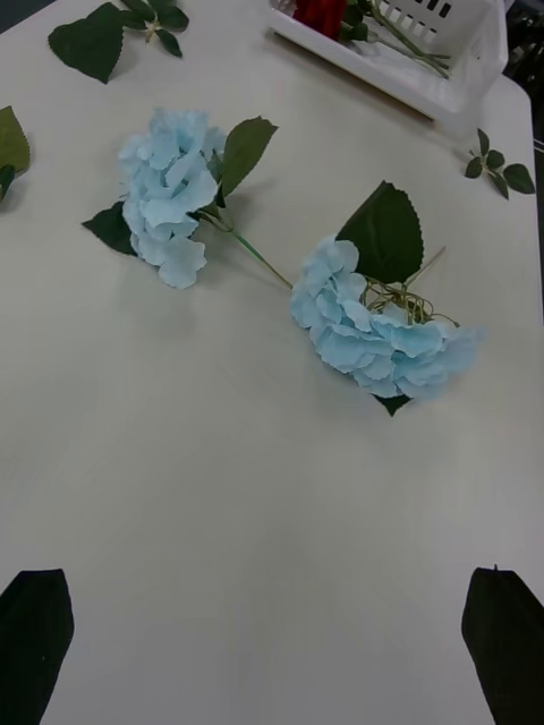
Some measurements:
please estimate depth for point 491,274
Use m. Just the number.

0.579

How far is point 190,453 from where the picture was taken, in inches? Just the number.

13.3

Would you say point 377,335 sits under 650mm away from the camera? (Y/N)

Y

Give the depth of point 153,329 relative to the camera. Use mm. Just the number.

376

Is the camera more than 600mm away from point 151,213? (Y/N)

N

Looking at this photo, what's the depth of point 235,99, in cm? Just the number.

56.7

